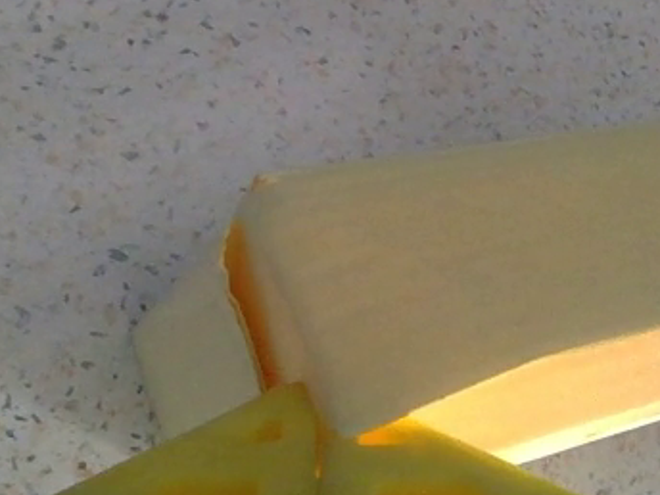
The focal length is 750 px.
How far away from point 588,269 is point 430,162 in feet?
0.088

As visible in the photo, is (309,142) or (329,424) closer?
(329,424)

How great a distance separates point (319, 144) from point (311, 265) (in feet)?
0.407

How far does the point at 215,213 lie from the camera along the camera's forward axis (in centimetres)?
20.2

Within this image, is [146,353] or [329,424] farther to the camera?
[146,353]

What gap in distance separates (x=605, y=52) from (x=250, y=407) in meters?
0.220

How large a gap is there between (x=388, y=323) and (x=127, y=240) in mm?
119

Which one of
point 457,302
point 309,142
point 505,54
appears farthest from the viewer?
point 505,54

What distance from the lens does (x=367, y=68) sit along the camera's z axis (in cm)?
22.4

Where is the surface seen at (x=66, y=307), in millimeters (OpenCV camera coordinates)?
(-66, 15, 186)

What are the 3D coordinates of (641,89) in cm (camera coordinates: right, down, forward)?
(11.1, -5.6, 26.3)

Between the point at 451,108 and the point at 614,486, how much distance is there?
126mm

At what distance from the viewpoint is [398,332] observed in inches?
3.52

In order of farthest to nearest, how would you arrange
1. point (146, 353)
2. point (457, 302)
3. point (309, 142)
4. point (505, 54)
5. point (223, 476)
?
1. point (505, 54)
2. point (309, 142)
3. point (146, 353)
4. point (457, 302)
5. point (223, 476)

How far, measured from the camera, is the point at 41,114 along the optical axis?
188 mm

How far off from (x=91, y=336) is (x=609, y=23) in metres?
0.202

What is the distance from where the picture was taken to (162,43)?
0.201m

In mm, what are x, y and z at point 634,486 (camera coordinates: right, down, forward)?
(94, 73, 242)

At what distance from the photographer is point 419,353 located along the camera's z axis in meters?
0.088

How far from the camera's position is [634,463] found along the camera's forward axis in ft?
0.798

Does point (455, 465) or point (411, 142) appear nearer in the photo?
point (455, 465)

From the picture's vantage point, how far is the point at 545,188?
0.112 meters

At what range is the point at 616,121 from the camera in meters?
0.257
